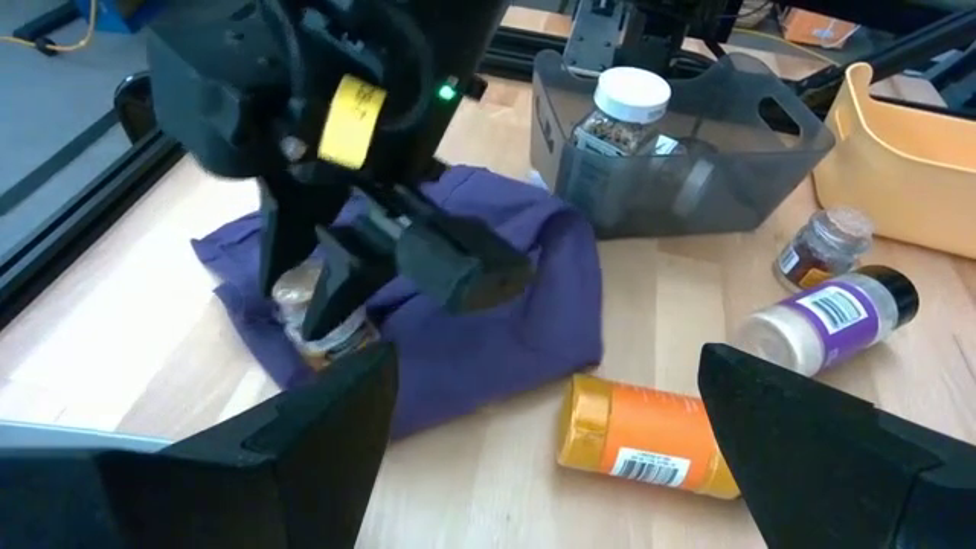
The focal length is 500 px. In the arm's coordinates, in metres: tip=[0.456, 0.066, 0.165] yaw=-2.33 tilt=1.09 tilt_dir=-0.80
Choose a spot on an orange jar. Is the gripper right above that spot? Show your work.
Orange jar: at (641, 435)
Spot straight below the gripper: below the picture
Error right in the picture ≈ 0.069 m
Error up in the picture ≈ 0.043 m
Picture right, in the arm's axes = (cos(yaw), sin(yaw)) = (cos(-2.33), sin(-2.33)) = (-0.688, -0.725)
Picture up, in the arm's axes = (-sin(yaw), cos(yaw)) = (0.725, -0.688)
Move = error right × picture right + error up × picture up = 0.069 × (-0.688, -0.725) + 0.043 × (0.725, -0.688) = (-0.016, -0.080) m
Target = tip + move = (0.456, 0.066) + (-0.016, -0.080) = (0.440, -0.014) m
Length of the move = √((-0.016)² + (-0.080)²) = 0.082 m
Lined up (within 0.02 m)? 0.082 ≥ 0.02, so no
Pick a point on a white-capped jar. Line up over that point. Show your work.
White-capped jar: at (626, 115)
Spot straight below the gripper: below the picture
Error right in the picture ≈ 0.074 m
Error up in the picture ≈ 0.217 m
Picture right, in the arm's axes = (cos(yaw), sin(yaw)) = (cos(-2.33), sin(-2.33)) = (-0.688, -0.725)
Picture up, in the arm's axes = (-sin(yaw), cos(yaw)) = (0.725, -0.688)
Move = error right × picture right + error up × picture up = 0.074 × (-0.688, -0.725) + 0.217 × (0.725, -0.688) = (0.106, -0.203) m
Target = tip + move = (0.456, 0.066) + (0.106, -0.203) = (0.562, -0.137) m
Length of the move = √(0.106² + (-0.203)²) = 0.229 m
Lined up before moving (within 0.02 m)? 0.229 ≥ 0.02, so no
